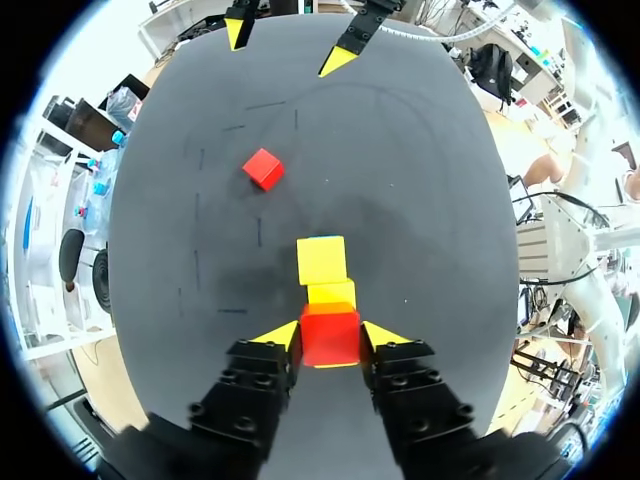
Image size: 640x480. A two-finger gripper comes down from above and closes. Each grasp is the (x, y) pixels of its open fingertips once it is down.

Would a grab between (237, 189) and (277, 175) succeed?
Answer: No

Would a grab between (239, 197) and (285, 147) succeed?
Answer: Yes

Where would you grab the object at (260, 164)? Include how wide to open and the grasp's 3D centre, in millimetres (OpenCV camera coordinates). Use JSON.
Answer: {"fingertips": [[243, 160], [289, 189]], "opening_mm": 71, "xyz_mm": [-73, -80, 221]}

